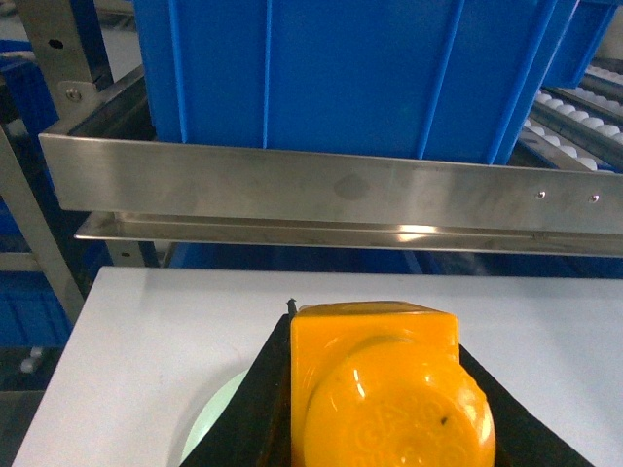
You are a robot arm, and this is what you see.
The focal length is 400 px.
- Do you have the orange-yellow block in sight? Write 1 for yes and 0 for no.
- 1
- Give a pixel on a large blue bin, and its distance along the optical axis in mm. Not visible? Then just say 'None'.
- [360, 74], 300 mm
